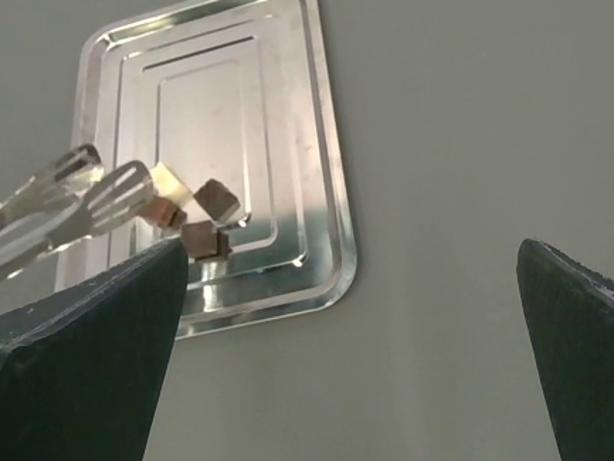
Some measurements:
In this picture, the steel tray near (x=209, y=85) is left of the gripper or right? Left.
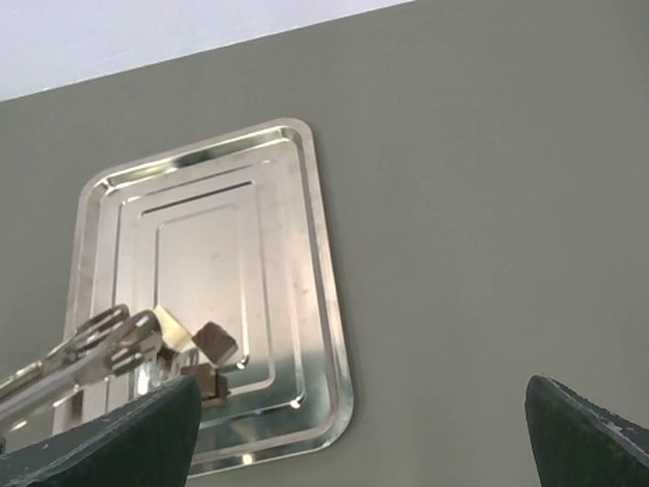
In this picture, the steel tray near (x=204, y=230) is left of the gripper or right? Left.
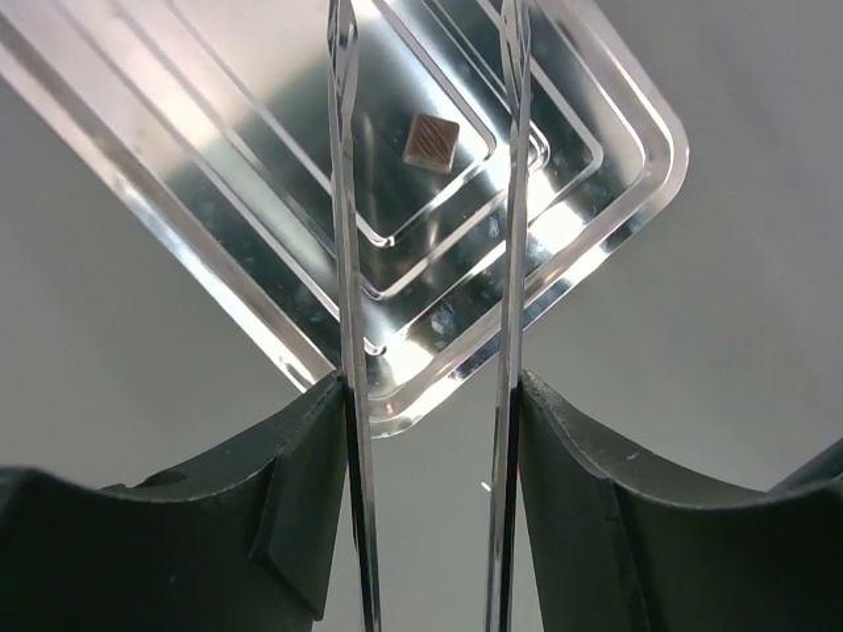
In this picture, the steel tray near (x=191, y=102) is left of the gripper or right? Left.
